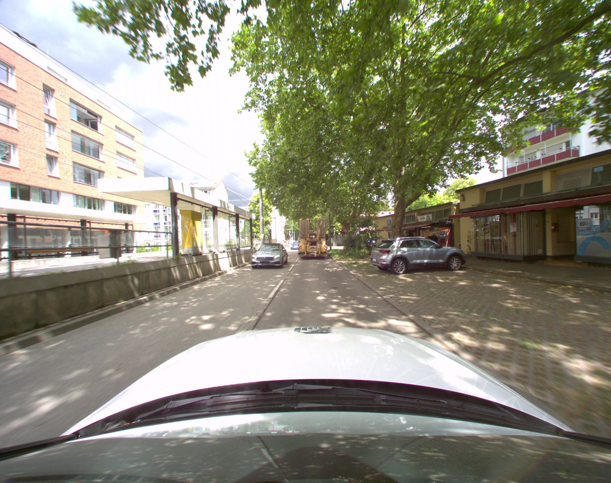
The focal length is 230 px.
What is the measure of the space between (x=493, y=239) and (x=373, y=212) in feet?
61.3

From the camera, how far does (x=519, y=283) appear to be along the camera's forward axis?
6.94m

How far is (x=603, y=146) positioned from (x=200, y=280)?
10.5 meters

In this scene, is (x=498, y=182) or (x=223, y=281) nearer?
(x=223, y=281)

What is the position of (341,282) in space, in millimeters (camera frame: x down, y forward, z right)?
(1588, 8742, 1220)

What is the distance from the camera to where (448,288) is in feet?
22.4

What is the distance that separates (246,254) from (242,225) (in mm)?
2075

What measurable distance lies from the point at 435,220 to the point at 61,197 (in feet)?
102

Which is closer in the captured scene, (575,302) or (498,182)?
(575,302)

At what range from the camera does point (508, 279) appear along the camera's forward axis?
768 centimetres

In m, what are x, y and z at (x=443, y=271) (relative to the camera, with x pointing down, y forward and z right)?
(1.36, 10.18, 5.93)

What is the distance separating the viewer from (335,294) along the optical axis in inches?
266

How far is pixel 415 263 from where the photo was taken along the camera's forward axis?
388 inches

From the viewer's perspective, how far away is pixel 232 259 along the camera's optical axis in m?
13.7

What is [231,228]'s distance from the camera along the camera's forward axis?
46.2 ft

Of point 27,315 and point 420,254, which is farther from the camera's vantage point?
point 420,254

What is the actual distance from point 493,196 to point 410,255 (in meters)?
7.17

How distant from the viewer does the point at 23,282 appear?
3.72 metres

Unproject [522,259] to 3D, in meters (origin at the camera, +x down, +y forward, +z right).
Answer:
(0.83, 10.06, 9.37)

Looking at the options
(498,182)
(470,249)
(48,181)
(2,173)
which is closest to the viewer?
(498,182)

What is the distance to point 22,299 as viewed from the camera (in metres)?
3.67

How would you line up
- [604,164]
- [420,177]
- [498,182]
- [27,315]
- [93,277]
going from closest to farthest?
[27,315] → [93,277] → [420,177] → [604,164] → [498,182]

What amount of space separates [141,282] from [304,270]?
773 cm
